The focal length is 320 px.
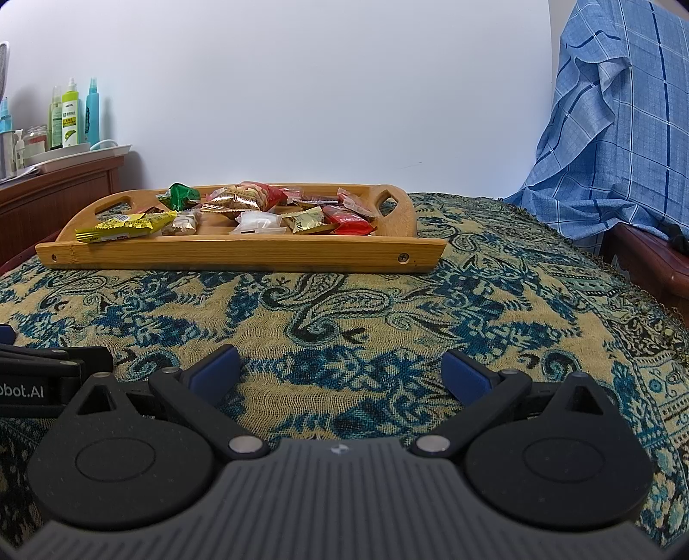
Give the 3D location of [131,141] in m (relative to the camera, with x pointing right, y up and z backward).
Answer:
(-0.533, 0.337, -0.637)

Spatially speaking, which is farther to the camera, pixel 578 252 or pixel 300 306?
pixel 578 252

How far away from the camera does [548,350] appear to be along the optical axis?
0.518ft

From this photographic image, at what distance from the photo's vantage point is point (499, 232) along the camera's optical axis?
370mm

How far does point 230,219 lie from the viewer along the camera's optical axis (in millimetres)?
328

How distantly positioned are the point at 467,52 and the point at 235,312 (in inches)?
28.63

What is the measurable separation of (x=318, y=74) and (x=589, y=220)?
659 mm

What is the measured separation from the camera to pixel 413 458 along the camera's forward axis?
0.052 m

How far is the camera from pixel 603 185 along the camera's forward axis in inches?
19.70

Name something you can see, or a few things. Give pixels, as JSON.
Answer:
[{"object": "blue checked cloth", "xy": [619, 129]}]

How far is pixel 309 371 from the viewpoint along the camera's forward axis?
15.0 centimetres

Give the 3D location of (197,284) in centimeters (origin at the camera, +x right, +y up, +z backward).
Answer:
(-10.2, -0.7, -21.4)

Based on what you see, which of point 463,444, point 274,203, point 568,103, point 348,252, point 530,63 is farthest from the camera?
point 530,63

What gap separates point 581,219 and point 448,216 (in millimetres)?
386

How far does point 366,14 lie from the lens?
1.733 ft

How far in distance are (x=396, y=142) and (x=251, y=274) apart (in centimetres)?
54.3

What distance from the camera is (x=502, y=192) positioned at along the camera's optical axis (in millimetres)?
690

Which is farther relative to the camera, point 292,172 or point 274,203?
point 292,172
